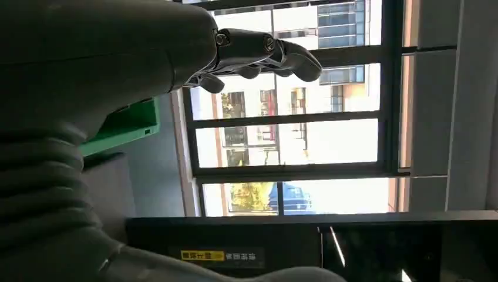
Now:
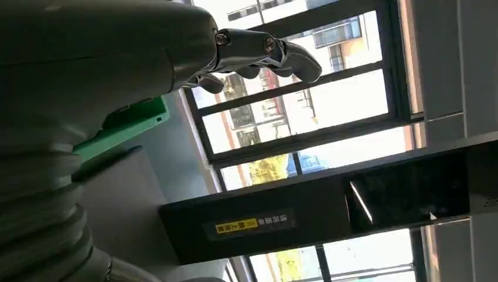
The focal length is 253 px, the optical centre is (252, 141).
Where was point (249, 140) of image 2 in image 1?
[238, 160]
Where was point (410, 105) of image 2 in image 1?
[399, 159]
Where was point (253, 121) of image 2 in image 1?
[246, 142]
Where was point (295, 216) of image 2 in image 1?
[264, 257]
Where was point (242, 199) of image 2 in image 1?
[214, 228]
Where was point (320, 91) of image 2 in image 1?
[316, 126]
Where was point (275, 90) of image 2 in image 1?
[273, 118]
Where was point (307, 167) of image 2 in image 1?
[290, 198]
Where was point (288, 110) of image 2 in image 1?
[281, 139]
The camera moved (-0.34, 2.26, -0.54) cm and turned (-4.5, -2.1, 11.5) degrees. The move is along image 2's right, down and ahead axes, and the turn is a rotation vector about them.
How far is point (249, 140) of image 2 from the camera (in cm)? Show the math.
Match in image 1: (238, 160)
Lens distortion: small
Without the rotation = (238, 160) rotated by (4.5, 2.1, -11.5) degrees = (249, 142)
Shift in y = 142 - 140 = 2 px, too small to triangulate
Depth by eye ≈ 218.8 cm
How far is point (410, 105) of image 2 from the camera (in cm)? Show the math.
Match in image 1: (399, 159)
Lens distortion: small
Without the rotation = (399, 159) rotated by (4.5, 2.1, -11.5) degrees = (411, 108)
Shift in y = 108 - 105 = 3 px, too small to triangulate
Depth by eye ≈ 190.0 cm
